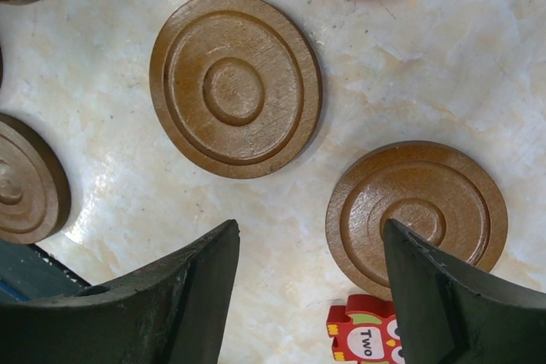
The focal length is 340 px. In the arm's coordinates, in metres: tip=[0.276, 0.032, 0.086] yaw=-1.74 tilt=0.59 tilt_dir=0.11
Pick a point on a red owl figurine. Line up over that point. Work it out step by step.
Red owl figurine: pixel (363, 338)
Going straight down, the gripper lands at: (333, 179)
Error right in the image ~ 0.026 m
Error up in the image ~ -0.112 m
Image right, in the arm's axes = (cos(yaw), sin(yaw)) = (cos(-1.74), sin(-1.74)) = (-0.168, -0.986)
Image up, in the arm's axes = (-sin(yaw), cos(yaw)) = (0.986, -0.168)
Move = error right * image right + error up * image up = 0.026 * (-0.168, -0.986) + (-0.112) * (0.986, -0.168) = (-0.115, -0.007) m
Goal = tip + move = (0.276, 0.032) + (-0.115, -0.007) = (0.161, 0.025) m
Length of the move = sqrt((-0.115)**2 + (-0.007)**2) = 0.115 m
Already lined up (within 0.02 m)? 0.115 >= 0.02, so no
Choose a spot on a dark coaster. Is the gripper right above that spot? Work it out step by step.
Dark coaster: pixel (425, 195)
Going straight down, the gripper lands at: (333, 179)
Error right in the image ~ 0.057 m
Error up in the image ~ -0.003 m
Image right, in the arm's axes = (cos(yaw), sin(yaw)) = (cos(-1.74), sin(-1.74)) = (-0.168, -0.986)
Image up, in the arm's axes = (-sin(yaw), cos(yaw)) = (0.986, -0.168)
Move = error right * image right + error up * image up = 0.057 * (-0.168, -0.986) + (-0.003) * (0.986, -0.168) = (-0.013, -0.056) m
Goal = tip + move = (0.276, 0.032) + (-0.013, -0.056) = (0.263, -0.024) m
Length of the move = sqrt((-0.013)**2 + (-0.056)**2) = 0.057 m
Lined up (within 0.02 m)? 0.057 >= 0.02, so no
